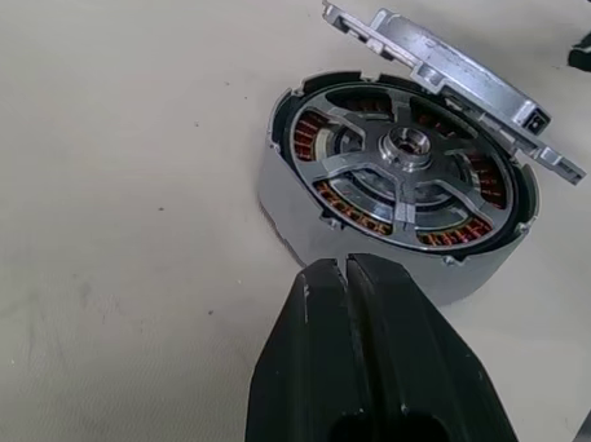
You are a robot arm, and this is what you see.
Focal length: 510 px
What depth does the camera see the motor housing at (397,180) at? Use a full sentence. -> The motor housing at (397,180) is at a depth of 156 mm.
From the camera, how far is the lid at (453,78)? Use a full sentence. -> The camera sees the lid at (453,78) at a depth of 130 mm.
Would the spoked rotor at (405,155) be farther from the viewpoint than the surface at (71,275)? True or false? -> True
